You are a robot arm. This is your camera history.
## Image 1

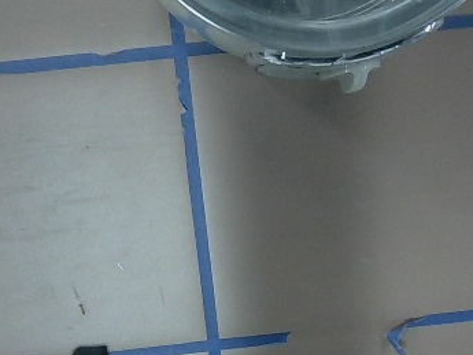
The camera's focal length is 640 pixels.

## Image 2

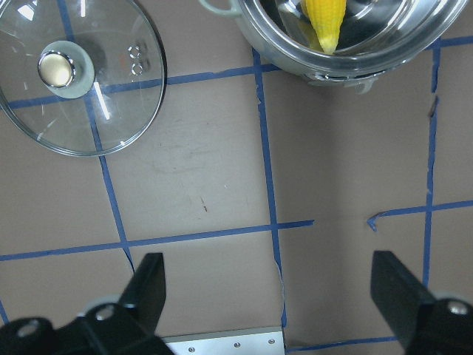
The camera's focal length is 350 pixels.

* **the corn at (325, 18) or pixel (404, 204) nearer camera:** The corn at (325, 18)
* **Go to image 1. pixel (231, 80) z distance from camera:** 49 centimeters
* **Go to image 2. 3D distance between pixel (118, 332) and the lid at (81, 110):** 46 centimeters
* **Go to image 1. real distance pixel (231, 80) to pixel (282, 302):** 18 centimeters
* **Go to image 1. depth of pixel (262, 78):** 49 centimeters
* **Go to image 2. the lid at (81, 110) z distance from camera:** 49 centimeters
